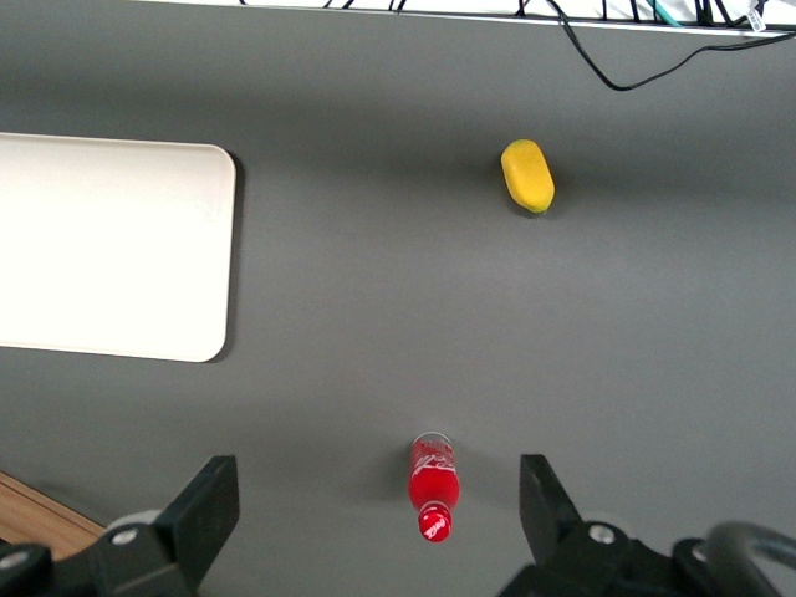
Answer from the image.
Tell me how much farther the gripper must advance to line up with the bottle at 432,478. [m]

0.29 metres

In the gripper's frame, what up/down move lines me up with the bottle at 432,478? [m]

0.16 metres down

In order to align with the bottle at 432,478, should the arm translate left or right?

right

